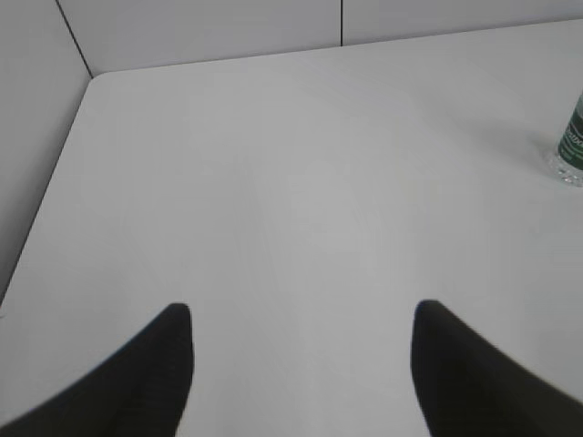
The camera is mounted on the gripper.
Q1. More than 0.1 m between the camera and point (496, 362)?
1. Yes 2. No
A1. 2.

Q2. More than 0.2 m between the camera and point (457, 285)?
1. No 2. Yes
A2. 2.

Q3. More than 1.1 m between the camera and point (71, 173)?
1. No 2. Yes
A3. 1.

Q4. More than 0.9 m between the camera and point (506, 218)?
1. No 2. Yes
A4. 1.

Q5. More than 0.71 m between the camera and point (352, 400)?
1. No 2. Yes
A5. 1.

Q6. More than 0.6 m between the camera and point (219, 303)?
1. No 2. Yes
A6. 1.

